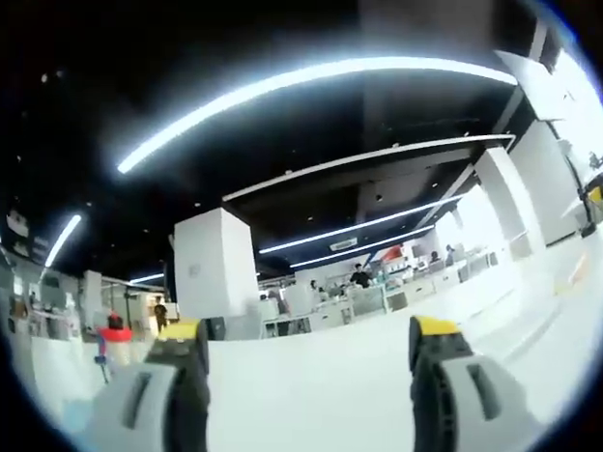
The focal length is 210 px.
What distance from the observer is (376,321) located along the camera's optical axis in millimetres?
827

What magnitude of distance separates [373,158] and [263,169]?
1789 mm

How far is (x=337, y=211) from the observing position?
4410 mm

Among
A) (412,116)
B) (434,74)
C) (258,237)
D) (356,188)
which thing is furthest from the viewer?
(258,237)

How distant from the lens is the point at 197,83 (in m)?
1.489

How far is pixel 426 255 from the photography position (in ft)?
14.492

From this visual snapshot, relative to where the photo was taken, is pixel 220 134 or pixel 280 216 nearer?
pixel 220 134

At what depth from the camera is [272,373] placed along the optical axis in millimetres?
426

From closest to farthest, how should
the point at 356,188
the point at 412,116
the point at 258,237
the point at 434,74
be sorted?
1. the point at 434,74
2. the point at 412,116
3. the point at 356,188
4. the point at 258,237

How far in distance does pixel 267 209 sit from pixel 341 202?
4.944ft

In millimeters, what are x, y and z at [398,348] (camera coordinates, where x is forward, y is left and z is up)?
(390, -235, -297)

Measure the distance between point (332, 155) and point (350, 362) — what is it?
9.603 feet

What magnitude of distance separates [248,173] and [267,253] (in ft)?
8.914

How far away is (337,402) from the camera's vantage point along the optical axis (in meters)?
0.225

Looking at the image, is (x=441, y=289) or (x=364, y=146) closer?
(x=441, y=289)

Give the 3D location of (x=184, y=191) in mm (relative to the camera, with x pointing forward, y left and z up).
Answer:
(2783, 1836, 538)

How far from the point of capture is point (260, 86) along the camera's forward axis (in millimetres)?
1405

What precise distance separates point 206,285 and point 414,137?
4.068 metres

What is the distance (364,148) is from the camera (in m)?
2.905

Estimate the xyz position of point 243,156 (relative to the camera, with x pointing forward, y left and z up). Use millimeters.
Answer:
(2588, 797, 938)

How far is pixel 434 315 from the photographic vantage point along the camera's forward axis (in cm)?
54.4

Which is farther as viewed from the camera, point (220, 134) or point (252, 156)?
point (252, 156)

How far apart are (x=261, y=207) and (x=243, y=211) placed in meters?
0.359
